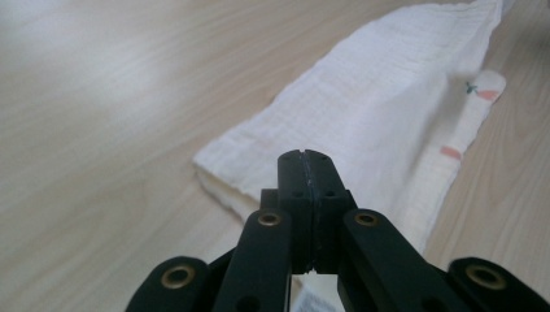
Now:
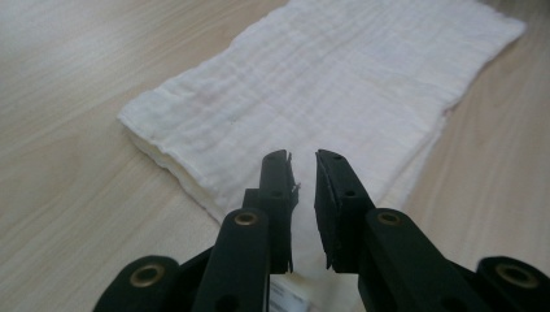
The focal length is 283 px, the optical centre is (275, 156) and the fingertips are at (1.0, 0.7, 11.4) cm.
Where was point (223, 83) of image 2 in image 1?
[276, 130]
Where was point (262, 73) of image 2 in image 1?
[304, 120]
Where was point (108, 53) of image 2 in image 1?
[171, 110]
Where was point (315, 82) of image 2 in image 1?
[346, 123]
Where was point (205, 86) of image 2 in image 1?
[262, 133]
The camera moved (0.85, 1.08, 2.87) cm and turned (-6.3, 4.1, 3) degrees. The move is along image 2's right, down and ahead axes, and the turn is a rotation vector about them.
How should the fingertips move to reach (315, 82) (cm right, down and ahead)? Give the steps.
In image 1: (346, 123)
Lens distortion: small
With the camera's turn undone = (346, 123) rotated by (6.3, -4.1, -3) degrees = (323, 88)
Parallax in x = 323 - 315 = 8 px, too small to triangulate
Depth by eye: about 18.1 cm
Right of the camera = (x - centre x) * depth / focal length = (315 - 275) * 18.1 / 283 = 2.6 cm
Down from the camera = (y - centre y) * depth / focal length = (82 - 156) * 18.1 / 283 = -4.7 cm
Offset = (right, down, depth) - fingertips = (2.6, -4.7, 18.1) - (1.0, 0.7, 11.4) = (1.6, -5.4, 6.7) cm
Between the fingers? no
